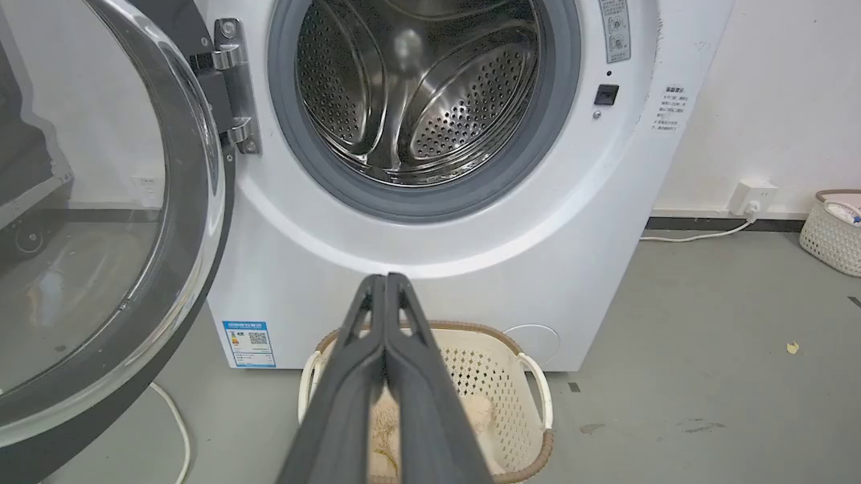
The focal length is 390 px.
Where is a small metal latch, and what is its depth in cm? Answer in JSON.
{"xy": [228, 34], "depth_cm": 39.9}
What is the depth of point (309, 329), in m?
0.621
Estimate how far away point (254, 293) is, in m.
0.577
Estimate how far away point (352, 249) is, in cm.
55.2
